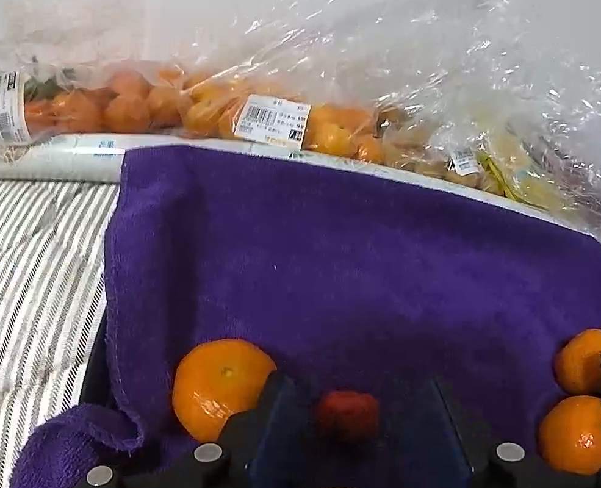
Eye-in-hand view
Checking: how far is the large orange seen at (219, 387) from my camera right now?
Approximately 5 in.
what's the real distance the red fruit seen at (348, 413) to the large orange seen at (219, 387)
Approximately 2 in.
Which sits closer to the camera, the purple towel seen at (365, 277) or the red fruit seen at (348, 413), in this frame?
The red fruit.
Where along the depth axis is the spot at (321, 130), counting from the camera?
Approximately 11 in.
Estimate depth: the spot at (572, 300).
Approximately 9 in.
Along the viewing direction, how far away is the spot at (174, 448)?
Approximately 5 in.
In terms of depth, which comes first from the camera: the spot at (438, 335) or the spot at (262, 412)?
The spot at (262, 412).
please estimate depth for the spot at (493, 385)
Approximately 7 in.
